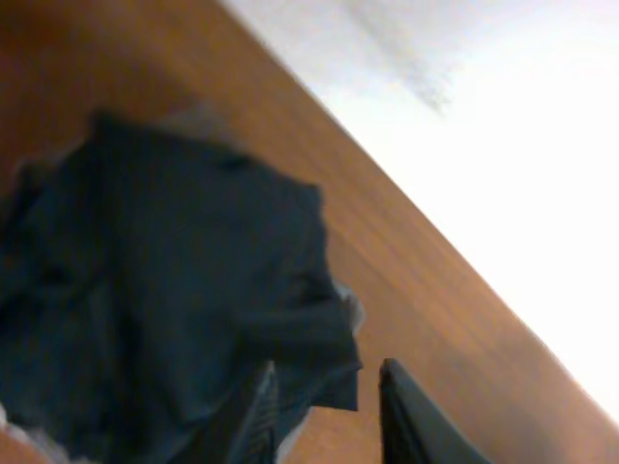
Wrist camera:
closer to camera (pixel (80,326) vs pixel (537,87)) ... pixel (80,326)
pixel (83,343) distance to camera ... 26cm
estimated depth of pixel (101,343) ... 26cm
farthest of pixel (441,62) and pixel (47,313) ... pixel (441,62)
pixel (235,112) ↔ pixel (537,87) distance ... 34cm
